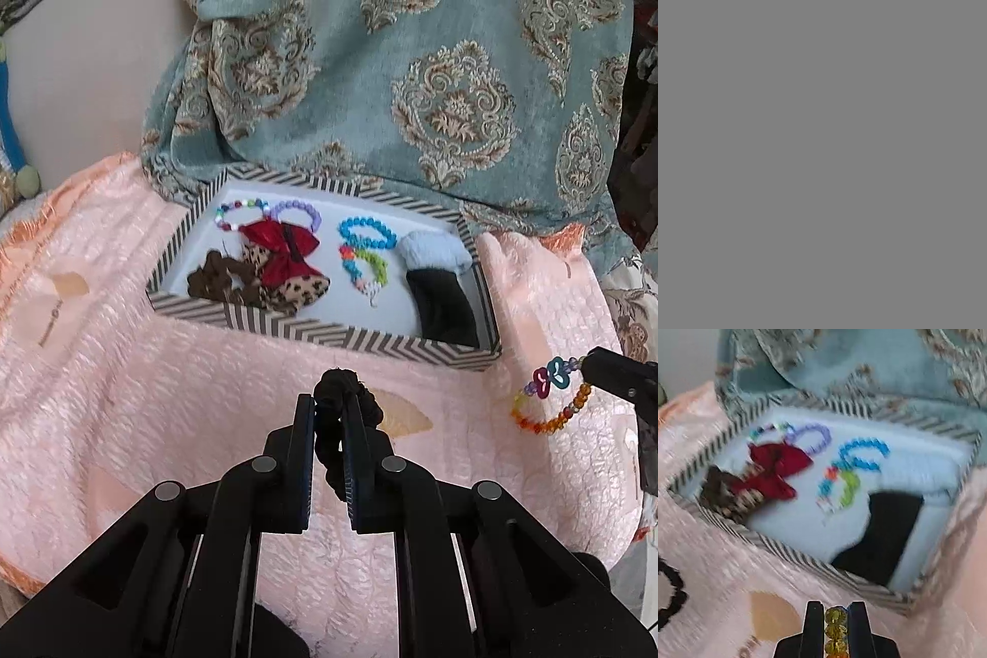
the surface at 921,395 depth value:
41.1 centimetres
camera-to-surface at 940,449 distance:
36.6 centimetres
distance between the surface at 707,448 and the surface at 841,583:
28.3 centimetres
